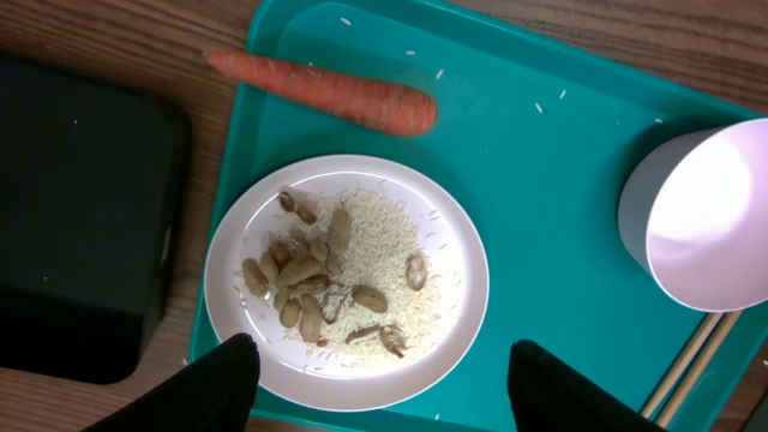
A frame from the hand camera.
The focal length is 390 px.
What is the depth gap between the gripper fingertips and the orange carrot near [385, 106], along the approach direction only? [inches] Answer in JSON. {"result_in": 6.0}
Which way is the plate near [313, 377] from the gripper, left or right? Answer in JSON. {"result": "left"}
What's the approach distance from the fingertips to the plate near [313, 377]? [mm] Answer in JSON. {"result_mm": 136}
